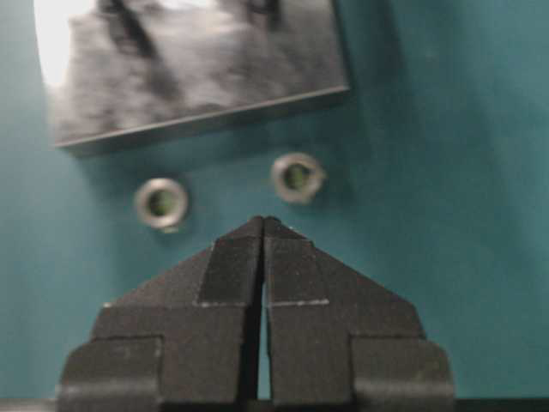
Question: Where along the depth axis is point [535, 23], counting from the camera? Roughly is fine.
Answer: The z-distance from the camera to point [535, 23] is 31 cm.

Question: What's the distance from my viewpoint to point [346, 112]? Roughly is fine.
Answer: In camera coordinates, point [346, 112] has a depth of 30 cm.

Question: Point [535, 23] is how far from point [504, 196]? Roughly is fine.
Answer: A string stretched from point [504, 196] to point [535, 23] would measure 10 cm.

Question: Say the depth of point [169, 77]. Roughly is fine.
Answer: Looking through the camera, point [169, 77] is about 28 cm away.

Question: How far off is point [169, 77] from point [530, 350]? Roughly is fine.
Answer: Straight-line distance, point [530, 350] to point [169, 77]: 23 cm.

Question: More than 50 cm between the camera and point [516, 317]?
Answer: no

